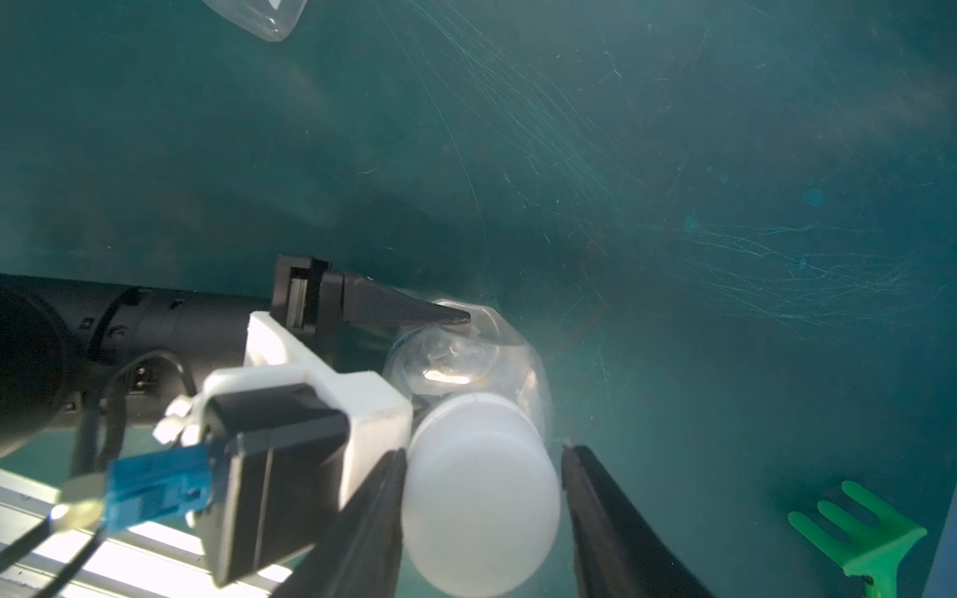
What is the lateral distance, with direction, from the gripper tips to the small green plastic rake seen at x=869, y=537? Right 29.5 centimetres
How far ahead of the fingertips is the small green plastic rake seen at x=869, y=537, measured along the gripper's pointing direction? 8.7 centimetres
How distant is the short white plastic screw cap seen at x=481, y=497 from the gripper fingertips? 0.9 centimetres
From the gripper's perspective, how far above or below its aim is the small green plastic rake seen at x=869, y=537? Down 19.0 centimetres
